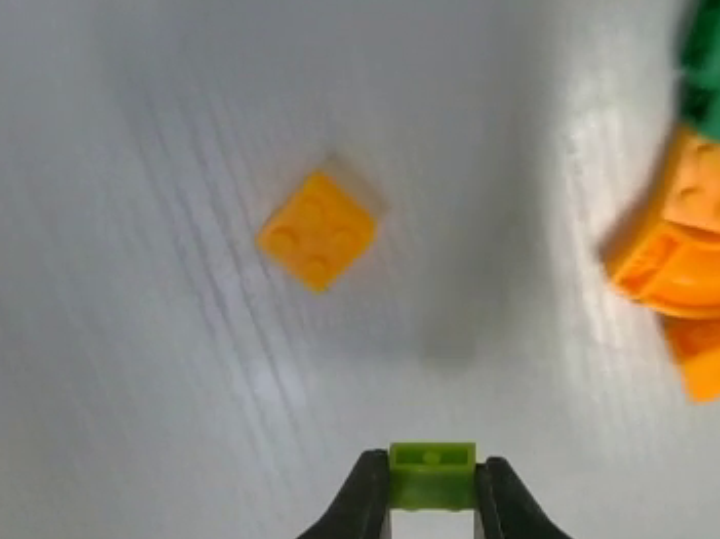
**From the camera's view, which side of the light-green lego seen at x=431, y=470 faces away from the orange square lego seen at x=316, y=226, left or right, so a sideways reach there won't hit the orange square lego seen at x=316, y=226?**
right

**Someone told to hand over the right one of the light-green lego seen at x=431, y=470 and the orange square lego seen at x=316, y=226, as seen in this photo, gives the light-green lego seen at x=431, y=470. Was that wrong?**
no

**If this photo were turned upside down, which would then appear lower in it: the light-green lego seen at x=431, y=470 or the orange square lego seen at x=316, y=226?**
the orange square lego

